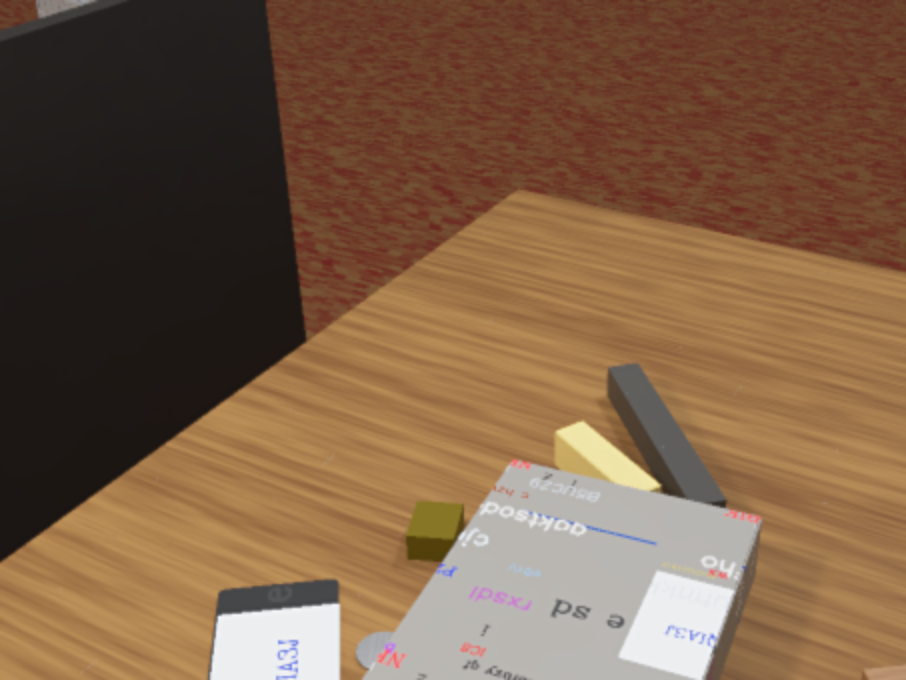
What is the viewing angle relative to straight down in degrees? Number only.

60

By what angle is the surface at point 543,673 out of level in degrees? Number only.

0

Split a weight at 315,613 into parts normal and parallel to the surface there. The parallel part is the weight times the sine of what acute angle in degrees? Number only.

0

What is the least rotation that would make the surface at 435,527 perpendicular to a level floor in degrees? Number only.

89

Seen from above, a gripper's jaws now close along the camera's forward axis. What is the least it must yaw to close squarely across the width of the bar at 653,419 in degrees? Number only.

78

